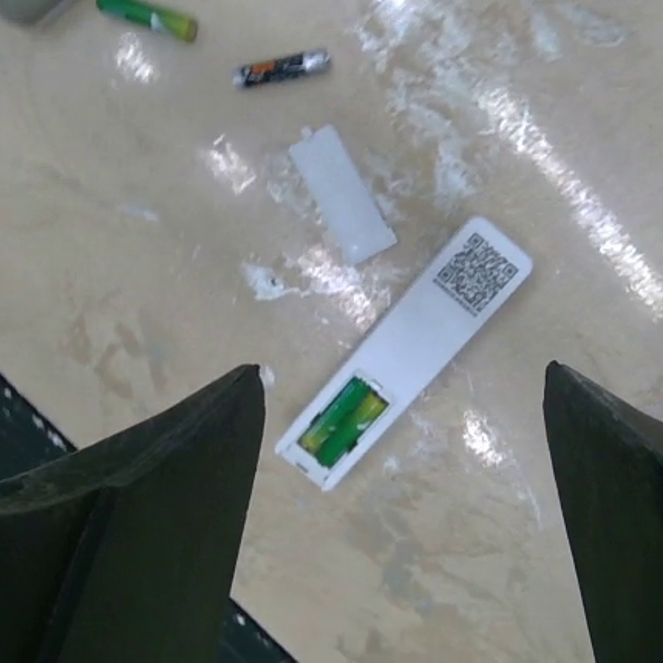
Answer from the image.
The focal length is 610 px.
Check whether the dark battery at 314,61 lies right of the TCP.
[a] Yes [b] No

b

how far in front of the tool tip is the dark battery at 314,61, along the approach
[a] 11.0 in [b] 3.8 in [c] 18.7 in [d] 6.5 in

d

